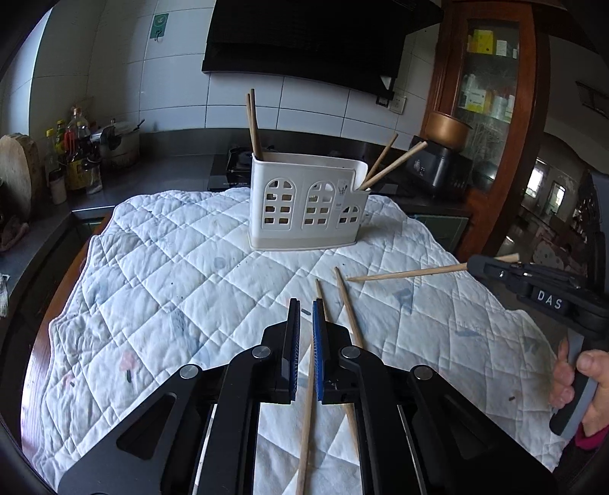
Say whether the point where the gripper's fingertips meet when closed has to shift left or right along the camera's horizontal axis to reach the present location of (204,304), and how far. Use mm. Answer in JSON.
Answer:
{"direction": "left", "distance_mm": 125}

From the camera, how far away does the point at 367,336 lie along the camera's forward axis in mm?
261

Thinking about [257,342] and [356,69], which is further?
[356,69]

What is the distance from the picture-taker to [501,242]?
961 mm

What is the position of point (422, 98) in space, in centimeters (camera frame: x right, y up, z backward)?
(67.8, 87.6, -106.1)

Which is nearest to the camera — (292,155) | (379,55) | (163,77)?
(292,155)

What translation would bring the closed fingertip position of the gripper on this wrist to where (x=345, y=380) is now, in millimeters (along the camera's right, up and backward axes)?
(13, -10, 62)

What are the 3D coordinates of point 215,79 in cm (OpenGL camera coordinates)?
(-39.8, 71.8, -76.6)

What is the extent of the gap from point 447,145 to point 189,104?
45.20 inches

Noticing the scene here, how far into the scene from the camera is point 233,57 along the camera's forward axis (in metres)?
0.686

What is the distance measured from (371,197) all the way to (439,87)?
1.016 m

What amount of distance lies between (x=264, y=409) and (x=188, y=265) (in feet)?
0.751

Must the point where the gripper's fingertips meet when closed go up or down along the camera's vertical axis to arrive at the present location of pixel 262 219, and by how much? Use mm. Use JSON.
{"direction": "up", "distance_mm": 76}

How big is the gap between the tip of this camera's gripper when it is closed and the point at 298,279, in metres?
0.199

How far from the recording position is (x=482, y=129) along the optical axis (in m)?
0.848

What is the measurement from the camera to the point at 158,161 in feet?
2.591

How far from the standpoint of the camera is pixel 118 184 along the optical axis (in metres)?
0.569

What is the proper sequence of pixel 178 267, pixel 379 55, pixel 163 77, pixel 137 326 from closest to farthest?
pixel 137 326 → pixel 178 267 → pixel 163 77 → pixel 379 55

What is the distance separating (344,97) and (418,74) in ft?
1.723

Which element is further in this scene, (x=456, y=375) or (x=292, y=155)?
(x=292, y=155)

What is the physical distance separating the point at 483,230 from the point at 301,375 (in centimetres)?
111.9

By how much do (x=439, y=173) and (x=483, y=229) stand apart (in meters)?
0.369

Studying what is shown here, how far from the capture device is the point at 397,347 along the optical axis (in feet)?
0.825

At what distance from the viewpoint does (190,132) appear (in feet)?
2.782

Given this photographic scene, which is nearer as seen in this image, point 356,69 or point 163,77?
point 163,77

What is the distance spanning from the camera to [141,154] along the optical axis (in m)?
0.805

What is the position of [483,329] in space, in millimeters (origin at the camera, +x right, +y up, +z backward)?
(283, -134, -280)
